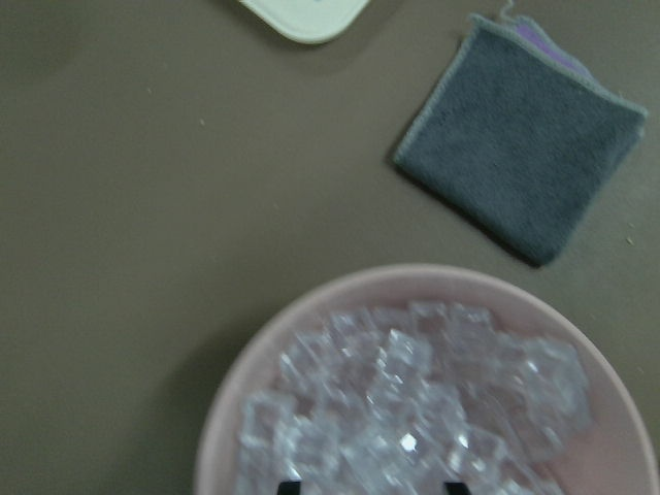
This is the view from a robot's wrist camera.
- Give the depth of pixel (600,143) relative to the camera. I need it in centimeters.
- 31.5 centimeters
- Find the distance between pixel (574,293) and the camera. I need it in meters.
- 0.306 meters
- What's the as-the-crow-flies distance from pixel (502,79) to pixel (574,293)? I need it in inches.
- 5.9 inches
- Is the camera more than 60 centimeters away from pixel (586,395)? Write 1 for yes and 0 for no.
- 0
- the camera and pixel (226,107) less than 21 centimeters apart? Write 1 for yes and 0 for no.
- 0
